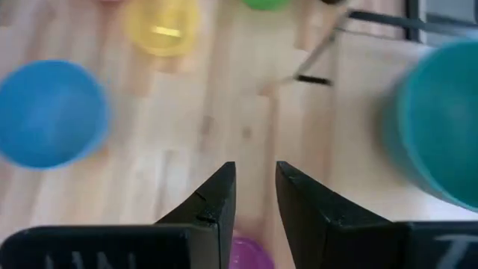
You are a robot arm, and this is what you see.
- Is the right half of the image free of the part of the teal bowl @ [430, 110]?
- No.
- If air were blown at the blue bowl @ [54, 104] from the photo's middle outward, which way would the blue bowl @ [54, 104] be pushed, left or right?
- Left.
